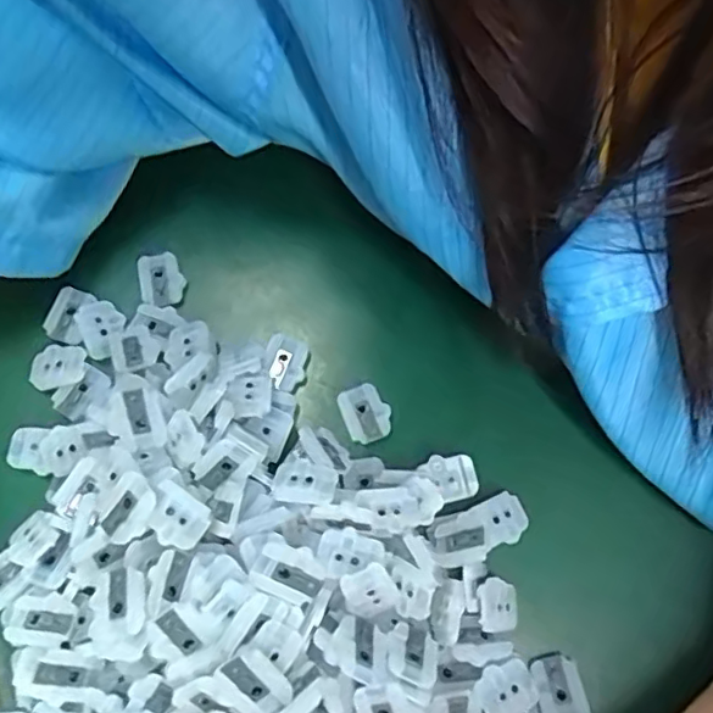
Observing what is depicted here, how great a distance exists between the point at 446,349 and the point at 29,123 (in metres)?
0.167

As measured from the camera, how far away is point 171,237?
28.1 cm

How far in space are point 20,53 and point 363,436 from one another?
17.0 cm

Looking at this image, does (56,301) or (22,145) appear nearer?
(22,145)

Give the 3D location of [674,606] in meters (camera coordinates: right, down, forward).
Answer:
(0.116, 0.091, 0.239)

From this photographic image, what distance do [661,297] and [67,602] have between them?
0.216m

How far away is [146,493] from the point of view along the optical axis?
0.694 feet

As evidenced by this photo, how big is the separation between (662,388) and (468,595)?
9.2cm

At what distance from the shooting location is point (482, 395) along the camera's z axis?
0.259m

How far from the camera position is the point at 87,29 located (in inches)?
9.25

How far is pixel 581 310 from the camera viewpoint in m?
0.205

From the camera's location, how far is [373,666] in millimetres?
199

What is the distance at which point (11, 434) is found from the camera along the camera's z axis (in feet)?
0.840

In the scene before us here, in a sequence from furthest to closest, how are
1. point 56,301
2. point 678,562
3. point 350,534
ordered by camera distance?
point 56,301 > point 678,562 > point 350,534

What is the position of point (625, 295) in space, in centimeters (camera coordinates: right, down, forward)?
(7.9, -1.7, 20.1)

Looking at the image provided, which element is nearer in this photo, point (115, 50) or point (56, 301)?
point (115, 50)

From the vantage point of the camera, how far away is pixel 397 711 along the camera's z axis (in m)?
0.190

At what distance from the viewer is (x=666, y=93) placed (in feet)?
0.661

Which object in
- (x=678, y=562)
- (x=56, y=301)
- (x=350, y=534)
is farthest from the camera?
(x=56, y=301)

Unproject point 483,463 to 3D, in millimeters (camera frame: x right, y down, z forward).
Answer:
(47, 40, 250)

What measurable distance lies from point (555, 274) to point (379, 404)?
85 mm

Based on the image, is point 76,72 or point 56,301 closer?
point 76,72

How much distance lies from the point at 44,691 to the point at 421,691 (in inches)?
4.80
